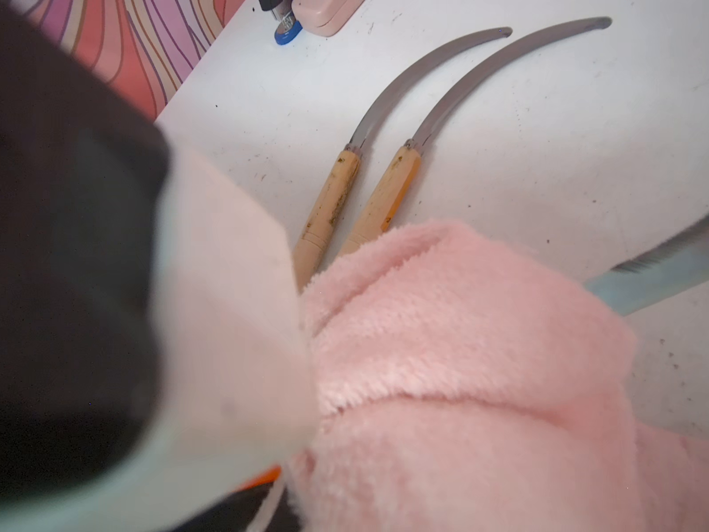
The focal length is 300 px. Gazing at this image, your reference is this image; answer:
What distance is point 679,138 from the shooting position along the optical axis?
0.590ft

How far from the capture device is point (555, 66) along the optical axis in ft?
0.744

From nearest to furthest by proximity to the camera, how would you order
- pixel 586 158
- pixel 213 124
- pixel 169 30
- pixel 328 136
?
pixel 586 158
pixel 328 136
pixel 213 124
pixel 169 30

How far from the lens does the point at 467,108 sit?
245 mm

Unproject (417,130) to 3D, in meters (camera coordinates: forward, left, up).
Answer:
(0.249, -0.052, 0.106)

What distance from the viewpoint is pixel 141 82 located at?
0.501 m

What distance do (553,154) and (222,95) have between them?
41.5 centimetres

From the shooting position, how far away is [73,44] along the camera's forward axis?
1.400 ft

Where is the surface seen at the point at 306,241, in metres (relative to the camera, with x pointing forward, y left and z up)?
(0.237, 0.039, 0.018)

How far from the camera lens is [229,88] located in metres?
0.416

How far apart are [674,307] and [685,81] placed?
0.137 m

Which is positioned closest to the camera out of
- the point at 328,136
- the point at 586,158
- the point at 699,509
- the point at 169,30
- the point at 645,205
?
the point at 699,509

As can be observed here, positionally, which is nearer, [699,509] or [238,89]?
[699,509]

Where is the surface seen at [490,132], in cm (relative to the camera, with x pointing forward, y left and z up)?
(23.0, -10.4, 9.5)

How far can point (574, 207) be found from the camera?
0.624 ft

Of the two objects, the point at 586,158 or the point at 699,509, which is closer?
the point at 699,509

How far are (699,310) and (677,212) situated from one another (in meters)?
0.052

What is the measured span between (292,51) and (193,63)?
0.937 ft

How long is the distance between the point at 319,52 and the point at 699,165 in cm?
35.2

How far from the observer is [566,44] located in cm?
23.0

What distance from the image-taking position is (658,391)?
0.148m

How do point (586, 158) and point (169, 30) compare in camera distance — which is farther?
point (169, 30)
